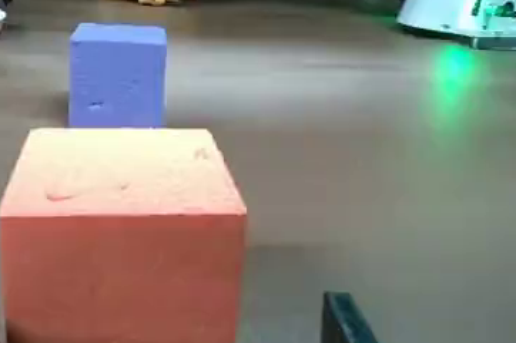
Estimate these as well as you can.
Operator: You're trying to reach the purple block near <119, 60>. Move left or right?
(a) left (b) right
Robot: (a)
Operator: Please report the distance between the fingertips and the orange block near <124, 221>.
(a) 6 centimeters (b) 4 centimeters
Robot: (b)
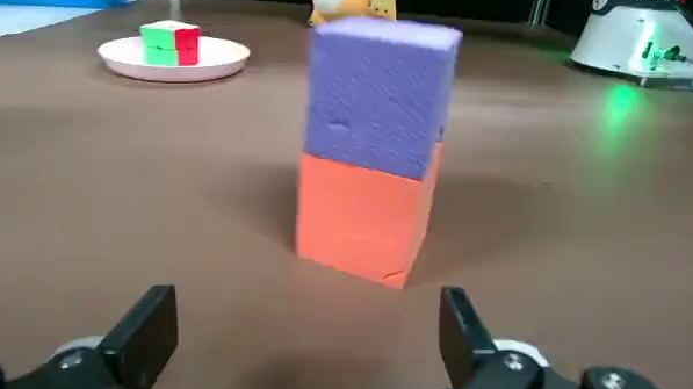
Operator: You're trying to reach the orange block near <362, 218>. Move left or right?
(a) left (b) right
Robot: (b)
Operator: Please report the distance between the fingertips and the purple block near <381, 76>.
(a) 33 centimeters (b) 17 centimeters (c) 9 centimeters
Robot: (c)
